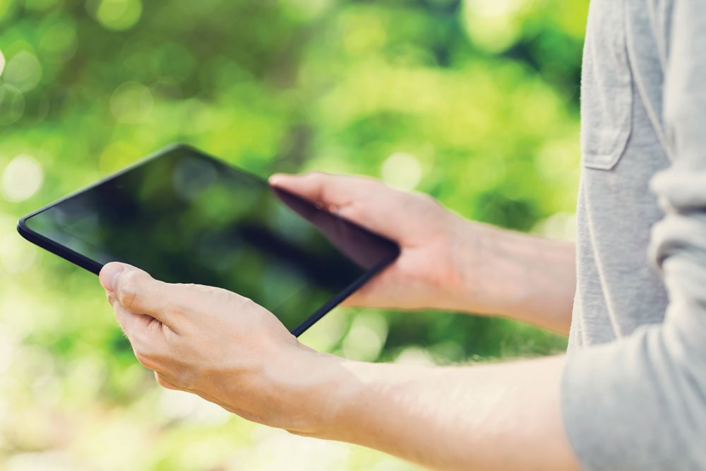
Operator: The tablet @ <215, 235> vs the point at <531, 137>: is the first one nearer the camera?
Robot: yes
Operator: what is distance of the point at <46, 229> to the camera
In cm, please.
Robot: 65.2 cm
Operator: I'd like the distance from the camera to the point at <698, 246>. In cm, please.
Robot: 48.8 cm
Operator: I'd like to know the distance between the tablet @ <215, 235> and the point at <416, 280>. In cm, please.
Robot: 14.9 cm
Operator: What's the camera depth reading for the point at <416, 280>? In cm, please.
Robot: 79.5 cm
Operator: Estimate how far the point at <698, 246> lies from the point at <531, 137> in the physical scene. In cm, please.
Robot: 61.8 cm
